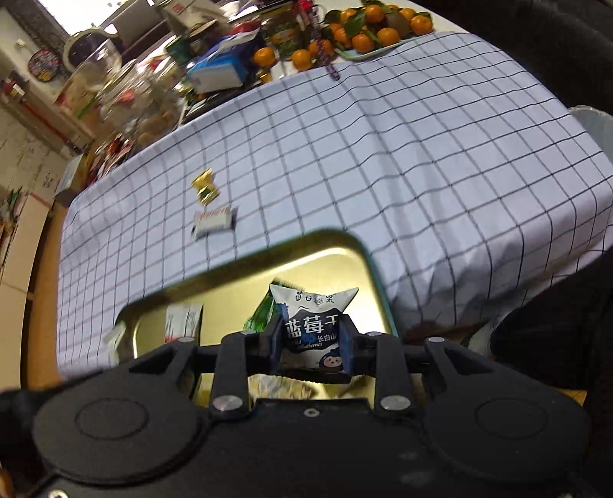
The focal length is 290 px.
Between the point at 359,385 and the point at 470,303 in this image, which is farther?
the point at 470,303

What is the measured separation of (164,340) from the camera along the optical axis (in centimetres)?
27.7

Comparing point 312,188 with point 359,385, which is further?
point 312,188

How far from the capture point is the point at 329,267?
25.6cm

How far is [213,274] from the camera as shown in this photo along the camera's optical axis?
266 mm

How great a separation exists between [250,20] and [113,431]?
2.452 ft

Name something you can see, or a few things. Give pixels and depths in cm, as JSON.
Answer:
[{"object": "blueberry snack pouch", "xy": [312, 326], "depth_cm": 12.7}]

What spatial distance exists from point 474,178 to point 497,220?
2.00 inches

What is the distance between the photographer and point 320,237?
0.821 feet

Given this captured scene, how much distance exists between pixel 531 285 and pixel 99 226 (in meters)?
0.683

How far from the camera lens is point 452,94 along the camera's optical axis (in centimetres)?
29.8

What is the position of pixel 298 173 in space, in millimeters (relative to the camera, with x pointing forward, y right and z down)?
(323, -18, -93)

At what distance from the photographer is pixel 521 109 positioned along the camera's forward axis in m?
0.255

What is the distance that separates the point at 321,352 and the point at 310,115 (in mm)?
334

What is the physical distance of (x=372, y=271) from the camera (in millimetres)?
221

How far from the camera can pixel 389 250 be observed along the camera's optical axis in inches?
9.66

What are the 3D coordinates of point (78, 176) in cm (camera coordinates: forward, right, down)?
(50.1, -57.4, -19.0)

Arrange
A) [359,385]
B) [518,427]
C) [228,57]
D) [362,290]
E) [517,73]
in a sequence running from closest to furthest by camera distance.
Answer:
[518,427] → [359,385] → [362,290] → [517,73] → [228,57]
